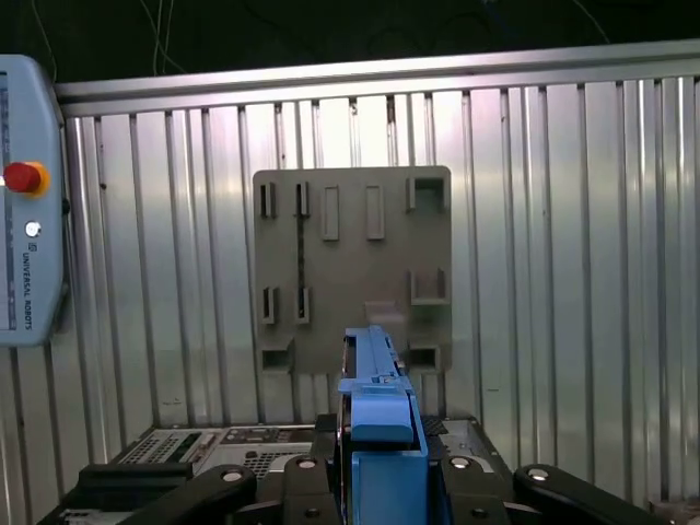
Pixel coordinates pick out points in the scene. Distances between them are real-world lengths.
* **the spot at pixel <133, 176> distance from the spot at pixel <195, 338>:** 19 centimetres
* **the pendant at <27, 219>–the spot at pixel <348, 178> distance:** 33 centimetres
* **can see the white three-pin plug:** no
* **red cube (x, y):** red cube not found
